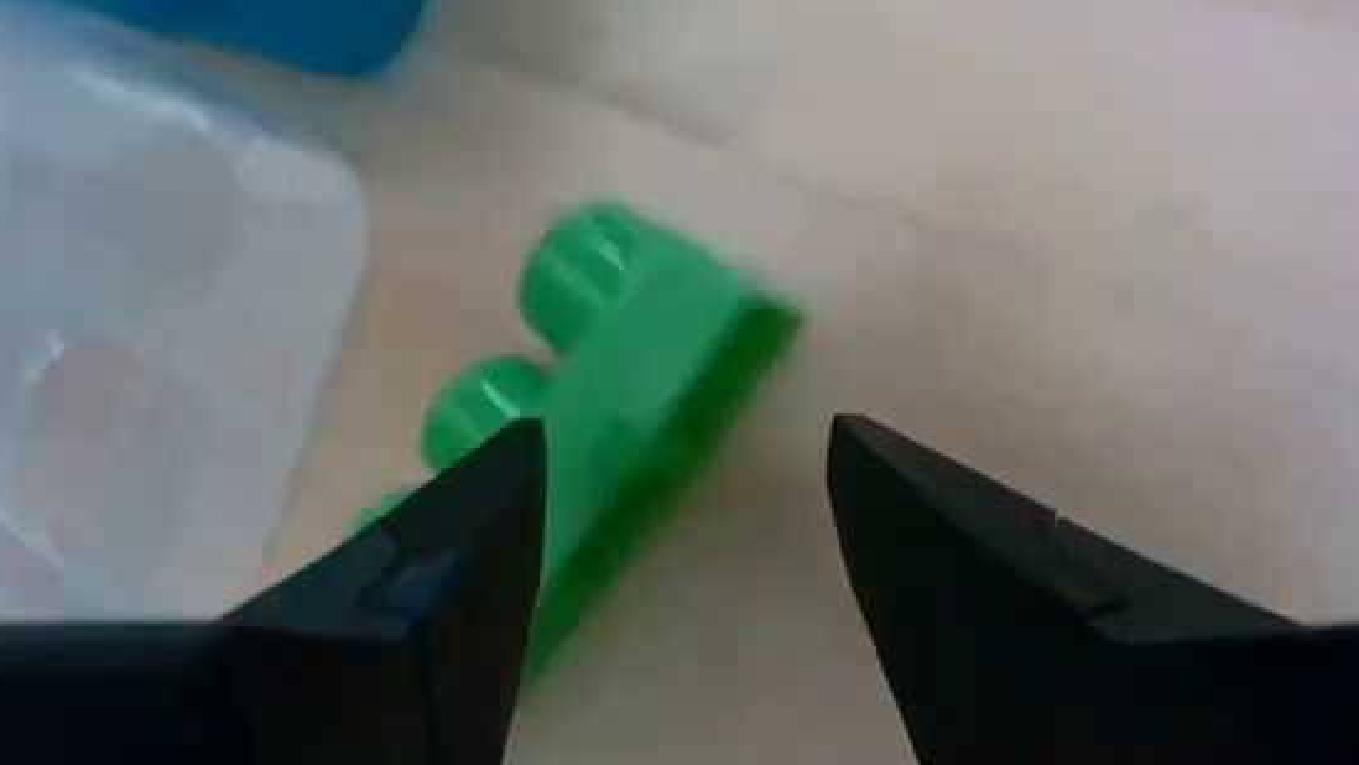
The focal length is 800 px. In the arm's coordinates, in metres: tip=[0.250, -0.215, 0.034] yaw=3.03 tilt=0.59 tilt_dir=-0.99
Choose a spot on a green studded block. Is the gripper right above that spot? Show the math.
Green studded block: pixel (620, 409)
Where the gripper would land: (757, 440)
Offset right in the picture: about -0.015 m
Offset up in the picture: about 0.006 m
Picture right, in the arm's axes = (cos(yaw), sin(yaw)) = (cos(3.03), sin(3.03)) = (-0.994, 0.111)
Picture up, in the arm's axes = (-sin(yaw), cos(yaw)) = (-0.111, -0.994)
Move = offset right * picture right + offset up * picture up = -0.015 * (-0.994, 0.111) + 0.006 * (-0.111, -0.994) = (0.014, -0.008) m
Target = tip + move = (0.250, -0.215) + (0.014, -0.008) = (0.264, -0.223) m
Length of the move = sqrt(0.014^2 + (-0.008)^2) = 0.016 m
Lined up (within 0.02 m)? 0.016 < 0.02, so yes
